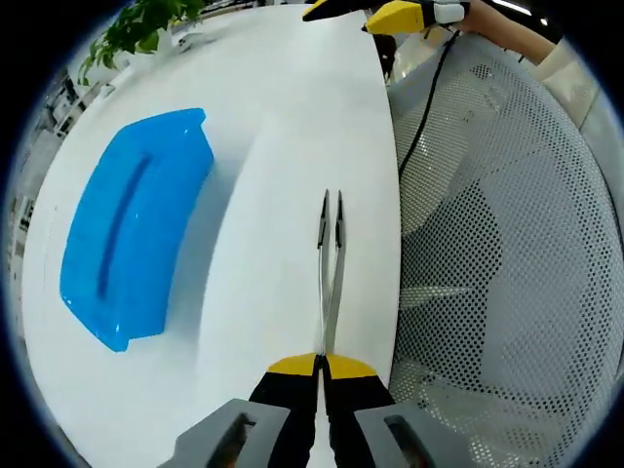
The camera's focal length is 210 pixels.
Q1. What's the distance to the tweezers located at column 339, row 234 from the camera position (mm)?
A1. 143 mm

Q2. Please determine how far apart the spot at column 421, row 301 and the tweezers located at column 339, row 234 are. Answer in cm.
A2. 8.9 cm

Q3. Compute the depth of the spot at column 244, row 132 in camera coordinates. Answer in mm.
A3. 162 mm

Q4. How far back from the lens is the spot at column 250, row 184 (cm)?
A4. 14.8 cm

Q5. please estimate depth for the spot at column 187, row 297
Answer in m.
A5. 0.122 m

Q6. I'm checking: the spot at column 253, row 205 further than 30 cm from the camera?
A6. no

